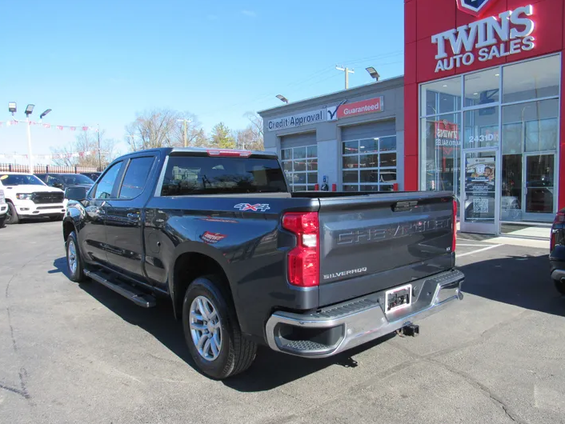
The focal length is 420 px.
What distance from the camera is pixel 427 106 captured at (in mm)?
13218

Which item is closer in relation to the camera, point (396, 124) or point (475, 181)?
point (475, 181)

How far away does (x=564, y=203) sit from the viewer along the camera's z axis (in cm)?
1005

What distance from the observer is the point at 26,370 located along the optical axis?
3.70 m

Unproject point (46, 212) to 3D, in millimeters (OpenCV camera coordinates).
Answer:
(-9097, 15, 16152)

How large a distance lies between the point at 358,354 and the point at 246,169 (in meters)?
2.50

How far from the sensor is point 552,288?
244 inches

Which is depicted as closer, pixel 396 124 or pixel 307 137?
pixel 396 124

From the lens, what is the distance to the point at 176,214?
3838 mm

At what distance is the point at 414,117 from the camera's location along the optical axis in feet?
43.5

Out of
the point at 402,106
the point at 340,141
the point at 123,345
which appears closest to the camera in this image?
the point at 123,345

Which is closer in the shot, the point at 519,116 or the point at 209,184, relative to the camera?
the point at 209,184

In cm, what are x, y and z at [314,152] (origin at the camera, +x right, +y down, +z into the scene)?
(161, -297, 2100)

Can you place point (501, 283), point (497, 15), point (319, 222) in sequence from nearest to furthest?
point (319, 222) < point (501, 283) < point (497, 15)

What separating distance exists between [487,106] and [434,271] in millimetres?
9670

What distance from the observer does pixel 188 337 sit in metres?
3.79

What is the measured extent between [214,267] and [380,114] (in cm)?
1502

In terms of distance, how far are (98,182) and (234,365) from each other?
156 inches

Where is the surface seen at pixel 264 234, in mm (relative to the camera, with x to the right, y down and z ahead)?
(-125, 152, 2907)

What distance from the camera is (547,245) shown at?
9.84 m

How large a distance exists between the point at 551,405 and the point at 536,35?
10.2m

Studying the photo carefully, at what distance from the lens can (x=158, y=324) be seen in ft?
16.0

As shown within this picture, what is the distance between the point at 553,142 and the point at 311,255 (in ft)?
41.6
